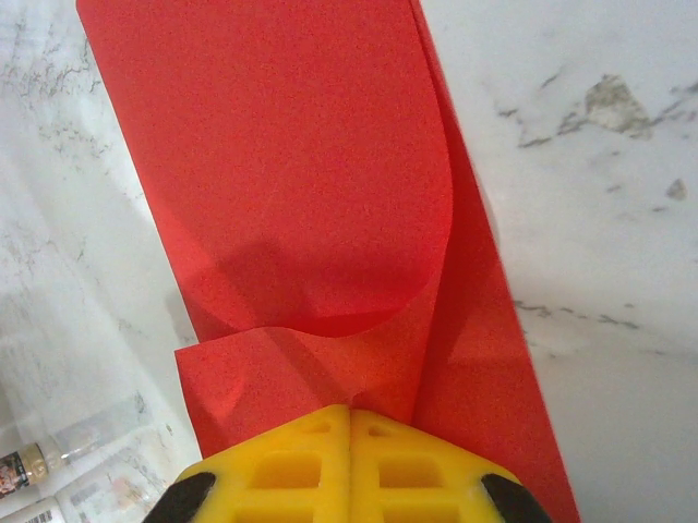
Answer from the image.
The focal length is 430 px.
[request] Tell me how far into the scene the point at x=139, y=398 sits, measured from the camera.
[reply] 18.6 centimetres.
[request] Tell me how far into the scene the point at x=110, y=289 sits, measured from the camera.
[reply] 17.5 centimetres.
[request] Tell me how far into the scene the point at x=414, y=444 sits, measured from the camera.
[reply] 7.3 centimetres.
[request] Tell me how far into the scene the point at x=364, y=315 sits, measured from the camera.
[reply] 8.2 centimetres.
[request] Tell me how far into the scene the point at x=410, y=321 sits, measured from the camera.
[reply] 7.4 centimetres.
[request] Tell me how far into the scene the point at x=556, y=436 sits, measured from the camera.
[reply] 6.3 centimetres.
